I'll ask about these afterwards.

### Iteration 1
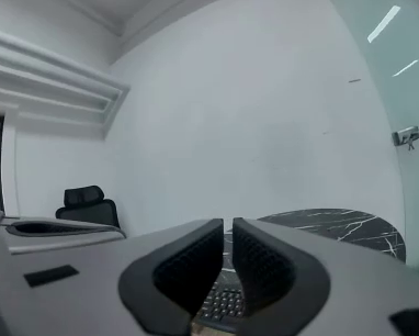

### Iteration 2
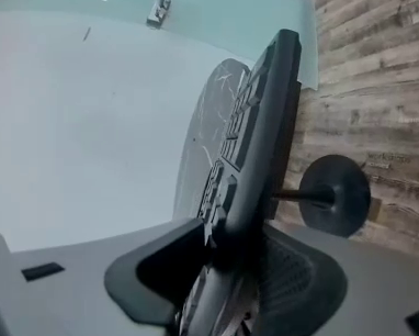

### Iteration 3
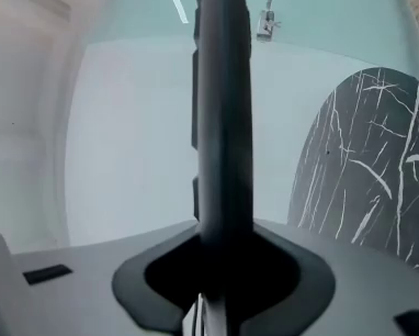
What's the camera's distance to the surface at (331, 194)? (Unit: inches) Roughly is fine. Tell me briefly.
The camera is 16 in from the surface at (331, 194).

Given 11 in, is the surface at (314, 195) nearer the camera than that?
no

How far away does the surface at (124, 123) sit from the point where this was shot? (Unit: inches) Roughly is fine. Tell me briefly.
It's about 40 in away.

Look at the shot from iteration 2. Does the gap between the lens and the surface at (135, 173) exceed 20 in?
yes

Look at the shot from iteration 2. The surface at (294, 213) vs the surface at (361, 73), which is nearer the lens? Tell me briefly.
Pretty sure it's the surface at (361, 73).

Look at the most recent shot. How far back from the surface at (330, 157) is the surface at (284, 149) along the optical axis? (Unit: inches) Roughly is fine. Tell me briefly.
Looks like 13 in.

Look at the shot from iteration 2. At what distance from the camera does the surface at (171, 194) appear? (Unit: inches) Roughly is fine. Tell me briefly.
Roughly 37 in from the viewpoint.

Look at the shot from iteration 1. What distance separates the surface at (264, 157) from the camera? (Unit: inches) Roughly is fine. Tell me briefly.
That's 39 in.

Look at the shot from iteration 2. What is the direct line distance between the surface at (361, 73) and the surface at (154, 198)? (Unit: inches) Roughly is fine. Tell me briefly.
52 in

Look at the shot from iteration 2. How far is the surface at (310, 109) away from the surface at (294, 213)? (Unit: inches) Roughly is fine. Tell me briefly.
I get 27 in.

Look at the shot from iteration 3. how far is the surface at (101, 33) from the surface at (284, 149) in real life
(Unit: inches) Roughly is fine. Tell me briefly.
Around 64 in.

